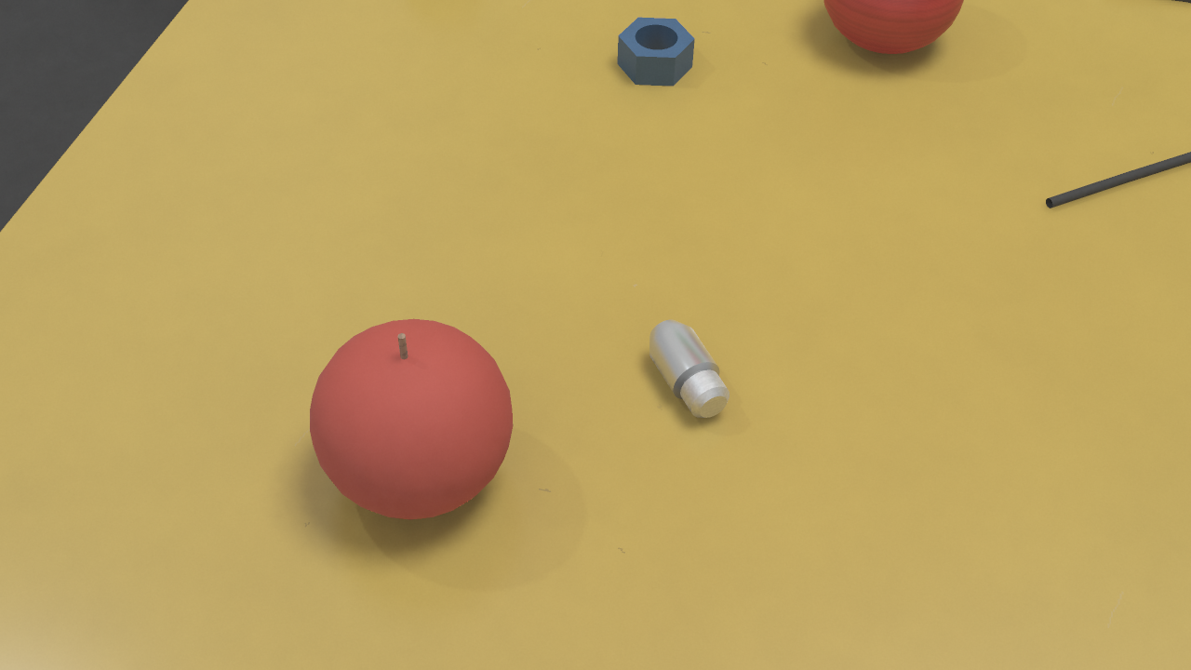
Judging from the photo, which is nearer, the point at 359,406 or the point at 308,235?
the point at 359,406

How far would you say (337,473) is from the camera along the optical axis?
463mm

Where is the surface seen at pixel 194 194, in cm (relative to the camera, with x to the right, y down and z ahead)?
(-17.7, -6.2, 60.9)

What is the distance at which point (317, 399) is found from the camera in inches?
18.39

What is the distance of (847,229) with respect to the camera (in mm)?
601

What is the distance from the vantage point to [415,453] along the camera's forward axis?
451mm

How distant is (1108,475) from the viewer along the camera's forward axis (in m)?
0.51

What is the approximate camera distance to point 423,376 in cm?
45.5

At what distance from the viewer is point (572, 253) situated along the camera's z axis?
58.8cm

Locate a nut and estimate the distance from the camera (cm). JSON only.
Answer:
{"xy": [655, 51], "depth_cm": 65.9}

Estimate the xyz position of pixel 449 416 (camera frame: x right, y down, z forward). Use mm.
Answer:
(-48, 27, 453)

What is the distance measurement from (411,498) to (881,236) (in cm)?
25.1

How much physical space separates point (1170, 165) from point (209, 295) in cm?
43.0

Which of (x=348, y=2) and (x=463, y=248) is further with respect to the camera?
(x=348, y=2)

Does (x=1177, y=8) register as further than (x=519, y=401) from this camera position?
Yes

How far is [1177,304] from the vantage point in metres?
0.57

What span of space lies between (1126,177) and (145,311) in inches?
16.99

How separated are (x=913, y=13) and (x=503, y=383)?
30.0 centimetres
